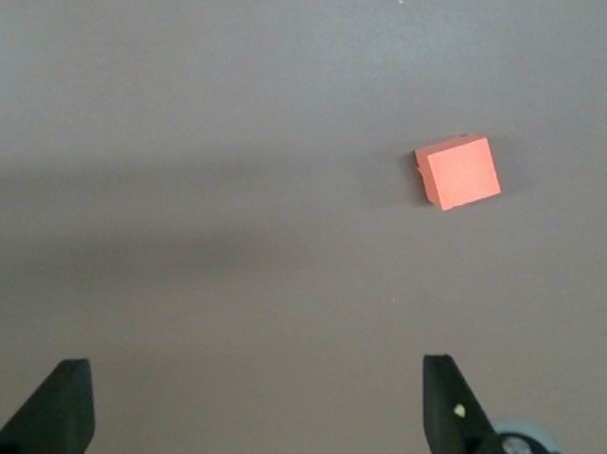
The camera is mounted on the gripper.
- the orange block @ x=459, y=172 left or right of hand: right
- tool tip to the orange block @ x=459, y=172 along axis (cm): 39.8
